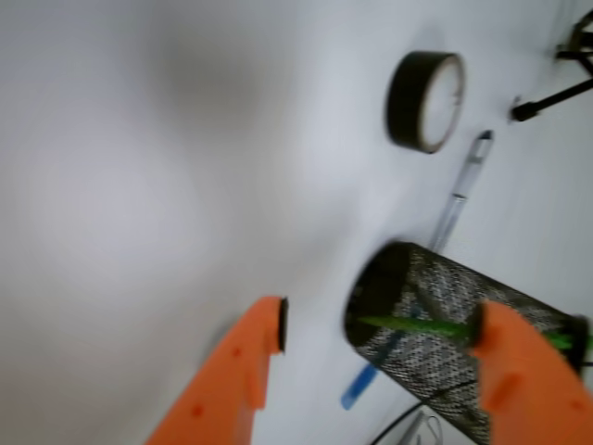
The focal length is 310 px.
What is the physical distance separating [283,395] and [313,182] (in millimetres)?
123

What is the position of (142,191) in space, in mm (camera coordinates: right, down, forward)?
(-42, -9, 81)

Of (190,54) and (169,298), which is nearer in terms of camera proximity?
(190,54)

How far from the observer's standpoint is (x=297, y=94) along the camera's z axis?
107mm

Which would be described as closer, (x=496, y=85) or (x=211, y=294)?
(x=211, y=294)

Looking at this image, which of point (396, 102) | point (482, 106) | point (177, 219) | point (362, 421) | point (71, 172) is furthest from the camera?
point (362, 421)

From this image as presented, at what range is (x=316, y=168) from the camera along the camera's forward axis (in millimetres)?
128

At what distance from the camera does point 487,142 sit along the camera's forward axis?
0.26 meters

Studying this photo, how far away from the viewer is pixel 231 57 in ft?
0.28

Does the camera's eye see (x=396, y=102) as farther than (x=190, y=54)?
Yes

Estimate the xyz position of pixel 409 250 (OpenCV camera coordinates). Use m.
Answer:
(0.067, 0.015, 0.206)

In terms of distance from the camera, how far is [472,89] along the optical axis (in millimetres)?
218

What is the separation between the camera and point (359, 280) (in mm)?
195

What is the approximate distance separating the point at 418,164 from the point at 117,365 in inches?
7.15

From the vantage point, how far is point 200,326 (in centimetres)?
11.2

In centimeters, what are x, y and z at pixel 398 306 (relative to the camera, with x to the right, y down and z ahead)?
(5.7, 4.9, 19.7)

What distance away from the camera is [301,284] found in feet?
0.49

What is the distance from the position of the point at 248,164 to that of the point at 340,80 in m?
0.05

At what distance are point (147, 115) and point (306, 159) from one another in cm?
5.9

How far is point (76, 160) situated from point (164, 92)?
0.083 feet

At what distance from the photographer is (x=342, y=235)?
0.531ft

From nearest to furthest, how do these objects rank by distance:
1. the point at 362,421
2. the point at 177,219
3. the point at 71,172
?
the point at 71,172 → the point at 177,219 → the point at 362,421

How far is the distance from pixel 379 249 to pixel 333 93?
0.11 metres
